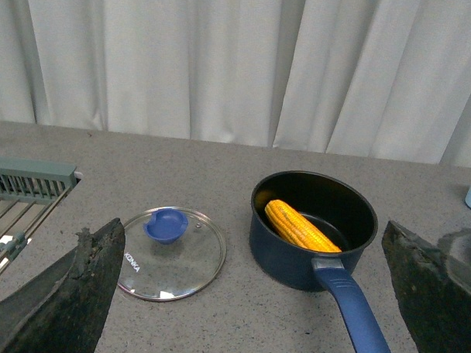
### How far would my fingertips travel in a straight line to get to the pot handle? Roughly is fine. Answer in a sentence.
Measured from the fingertips, the pot handle is 230 mm away.

